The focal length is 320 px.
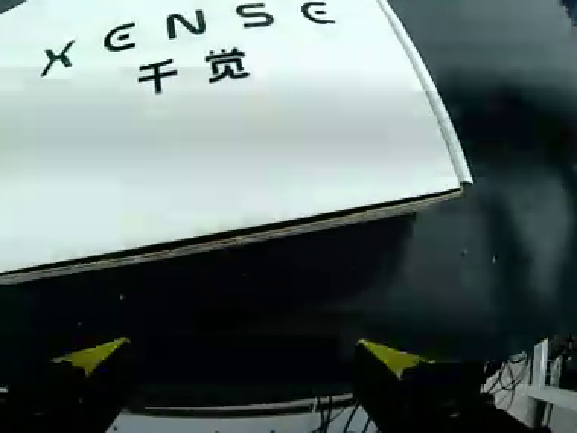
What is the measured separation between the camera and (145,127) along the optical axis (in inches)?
3.50

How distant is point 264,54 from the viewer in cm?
10.2

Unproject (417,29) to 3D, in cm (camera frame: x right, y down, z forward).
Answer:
(9.1, -12.5, 17.9)

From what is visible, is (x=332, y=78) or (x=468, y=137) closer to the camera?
(x=332, y=78)

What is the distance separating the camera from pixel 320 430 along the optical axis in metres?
0.724

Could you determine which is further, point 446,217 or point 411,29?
point 411,29

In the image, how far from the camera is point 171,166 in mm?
88

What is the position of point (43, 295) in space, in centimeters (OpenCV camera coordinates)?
(-10.6, 3.4, 10.8)

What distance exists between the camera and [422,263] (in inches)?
5.63

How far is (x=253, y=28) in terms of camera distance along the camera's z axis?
105mm

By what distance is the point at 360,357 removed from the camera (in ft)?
0.329

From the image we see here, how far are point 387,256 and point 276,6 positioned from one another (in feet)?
0.381

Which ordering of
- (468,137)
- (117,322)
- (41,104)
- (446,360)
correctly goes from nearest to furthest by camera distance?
(41,104)
(117,322)
(446,360)
(468,137)

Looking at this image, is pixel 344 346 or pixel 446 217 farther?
pixel 446 217

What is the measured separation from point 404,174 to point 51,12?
16.2cm

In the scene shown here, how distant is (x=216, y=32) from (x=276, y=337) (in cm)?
12.0

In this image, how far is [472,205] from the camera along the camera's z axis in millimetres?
156

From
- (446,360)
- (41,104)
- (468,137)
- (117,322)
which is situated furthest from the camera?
(468,137)

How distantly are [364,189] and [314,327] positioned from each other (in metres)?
0.063

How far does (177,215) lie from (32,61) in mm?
92

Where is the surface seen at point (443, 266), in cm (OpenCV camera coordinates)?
(7.7, 2.3, 14.5)

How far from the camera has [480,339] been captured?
14.4 cm

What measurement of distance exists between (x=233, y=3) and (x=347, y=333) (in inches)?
5.66
